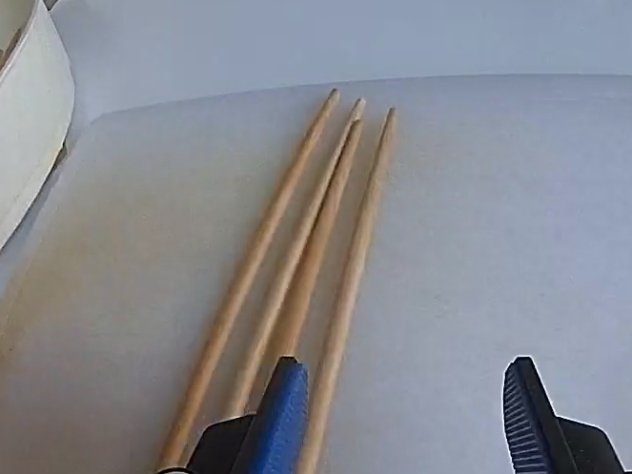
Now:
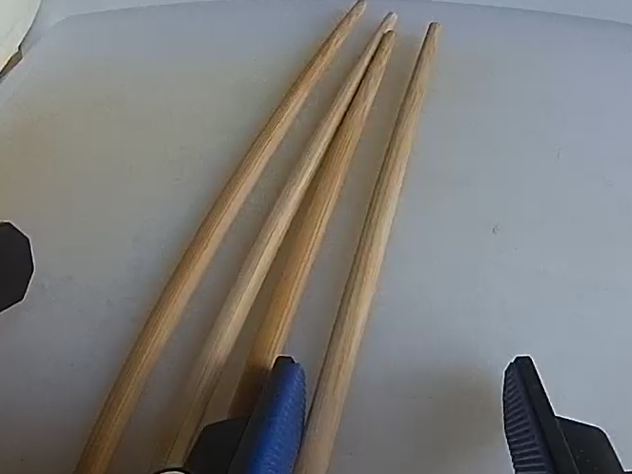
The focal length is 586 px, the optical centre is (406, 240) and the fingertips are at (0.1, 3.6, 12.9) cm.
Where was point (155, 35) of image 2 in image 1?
[174, 132]
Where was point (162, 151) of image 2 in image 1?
[188, 244]
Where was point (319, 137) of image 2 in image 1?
[305, 223]
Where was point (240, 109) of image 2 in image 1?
[243, 203]
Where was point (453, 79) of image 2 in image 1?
[411, 158]
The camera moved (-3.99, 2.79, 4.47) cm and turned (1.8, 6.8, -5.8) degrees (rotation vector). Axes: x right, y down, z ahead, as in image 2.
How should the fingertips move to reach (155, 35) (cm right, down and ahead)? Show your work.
In image 1: (174, 132)
Lens distortion: too large to triangulate
Depth ≈ 22.4 cm
Right of the camera ≈ -10.7 cm
Down from the camera ≈ -8.8 cm
From the fingertips = (right, down, depth) − fingertips = (-10.7, -8.8, 22.4) − (0.1, 3.6, 12.9) = (-10.8, -12.4, 9.5) cm
Would closing now pinch that exact spot? no
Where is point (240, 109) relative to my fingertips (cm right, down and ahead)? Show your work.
In image 1: (243, 203)
Lens distortion: small
Corrected for the turn = (243, 203) rotated by (-1.8, -6.8, 5.8) degrees = (170, 200)
Parallax in y = 200 − 109 = 91 px
Pixels from centre = 200 − 240 = -40 px
Depth = (focal length × move down − pixels from centre × move ahead) ÷ parallax = (586 × 2.79 − (-40) × 4.47) ÷ 91 = (1634.94 − (-178.8)) ÷ 91 = 1813.74 ÷ 91 = 19.9 cm
Right of the camera ≈ -5.9 cm
Down from the camera ≈ -4.7 cm
From the fingertips = (right, down, depth) − fingertips = (-5.9, -4.7, 19.9) − (0.1, 3.6, 12.9) = (-6.0, -8.3, 7.0) cm
Would closing now pinch that exact spot? no
